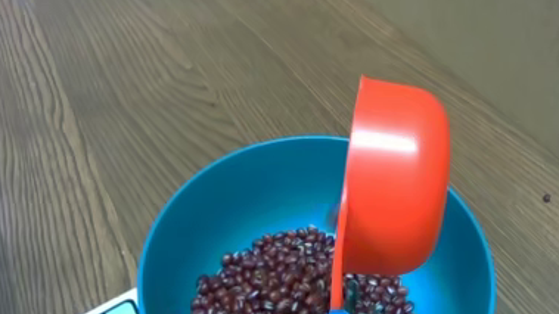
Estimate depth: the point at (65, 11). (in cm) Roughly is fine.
Around 62 cm

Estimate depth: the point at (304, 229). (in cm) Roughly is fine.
Around 31 cm

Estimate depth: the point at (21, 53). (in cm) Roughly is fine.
Around 55 cm

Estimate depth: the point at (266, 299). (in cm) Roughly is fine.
Around 26 cm

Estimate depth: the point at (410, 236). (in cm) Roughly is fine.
Around 13 cm

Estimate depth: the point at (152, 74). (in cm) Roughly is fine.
Around 52 cm

